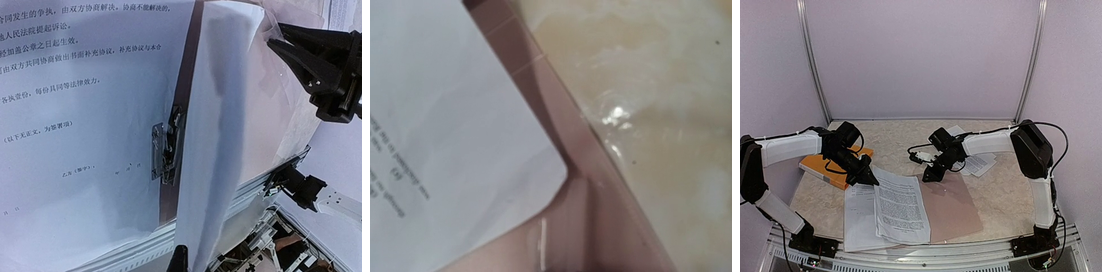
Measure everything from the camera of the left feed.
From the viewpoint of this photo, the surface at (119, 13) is 12 cm away.
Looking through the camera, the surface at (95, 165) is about 17 cm away.
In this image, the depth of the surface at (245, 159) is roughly 36 cm.
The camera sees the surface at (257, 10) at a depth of 18 cm.
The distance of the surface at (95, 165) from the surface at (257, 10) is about 19 cm.
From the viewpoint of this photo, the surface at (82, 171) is 17 cm away.
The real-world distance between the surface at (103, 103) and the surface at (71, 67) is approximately 4 cm.
